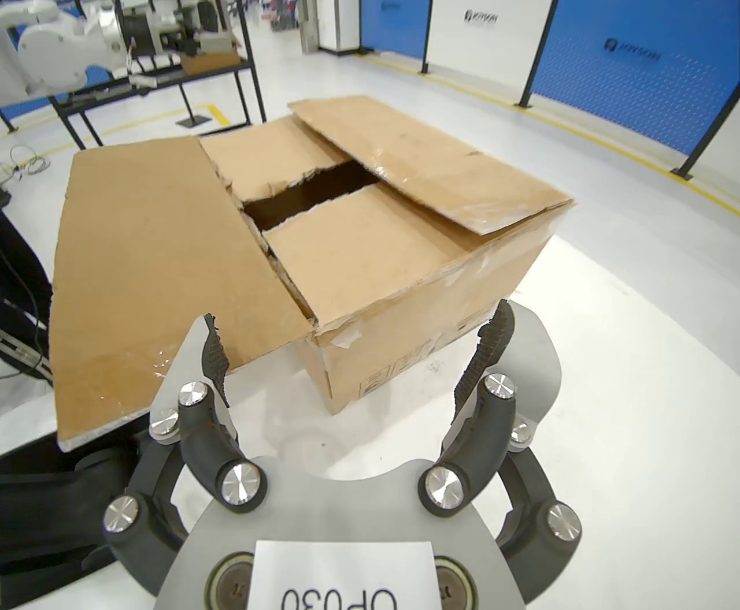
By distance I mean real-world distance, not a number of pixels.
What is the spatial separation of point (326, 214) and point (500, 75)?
136.48 inches

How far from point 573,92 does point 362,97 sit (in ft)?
9.542

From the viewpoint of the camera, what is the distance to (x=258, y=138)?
0.330 m

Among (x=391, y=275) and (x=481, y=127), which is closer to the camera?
(x=391, y=275)

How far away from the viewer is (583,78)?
6.537 ft

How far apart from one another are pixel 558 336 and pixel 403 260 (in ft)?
0.844

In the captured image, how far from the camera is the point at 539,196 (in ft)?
0.704

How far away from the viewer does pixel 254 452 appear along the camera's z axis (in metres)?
0.266

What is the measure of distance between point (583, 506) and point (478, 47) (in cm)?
375.1

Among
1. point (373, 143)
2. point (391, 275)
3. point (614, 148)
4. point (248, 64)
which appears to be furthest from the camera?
point (614, 148)

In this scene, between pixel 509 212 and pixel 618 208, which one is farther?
pixel 618 208

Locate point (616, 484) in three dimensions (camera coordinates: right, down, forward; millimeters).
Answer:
(242, 173, 226)

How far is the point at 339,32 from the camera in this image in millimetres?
3639

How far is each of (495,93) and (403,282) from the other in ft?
11.490

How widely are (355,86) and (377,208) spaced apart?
11.020 feet

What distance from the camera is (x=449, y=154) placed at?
0.865 ft

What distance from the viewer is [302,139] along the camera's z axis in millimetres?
329

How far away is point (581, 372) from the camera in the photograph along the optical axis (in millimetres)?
291

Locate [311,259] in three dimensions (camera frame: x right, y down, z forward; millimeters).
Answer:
(-31, -26, 198)

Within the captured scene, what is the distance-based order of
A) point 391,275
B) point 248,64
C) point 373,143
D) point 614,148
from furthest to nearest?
point 614,148, point 248,64, point 373,143, point 391,275

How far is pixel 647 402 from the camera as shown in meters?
0.267

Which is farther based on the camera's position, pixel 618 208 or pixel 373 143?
pixel 618 208

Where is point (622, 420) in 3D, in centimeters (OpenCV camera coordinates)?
(27.6, 12.8, 25.8)
